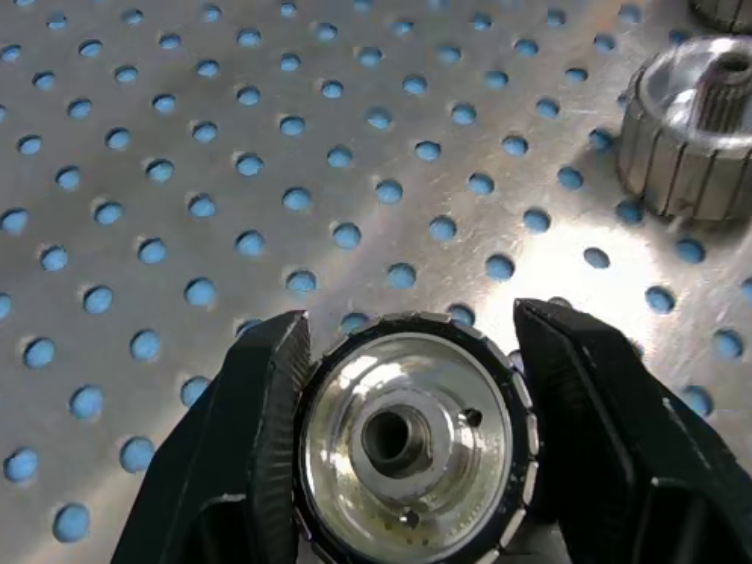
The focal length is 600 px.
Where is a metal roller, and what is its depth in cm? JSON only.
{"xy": [725, 112], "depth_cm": 12.7}
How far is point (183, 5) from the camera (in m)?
0.186
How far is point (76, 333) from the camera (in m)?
0.131
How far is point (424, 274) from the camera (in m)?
0.135
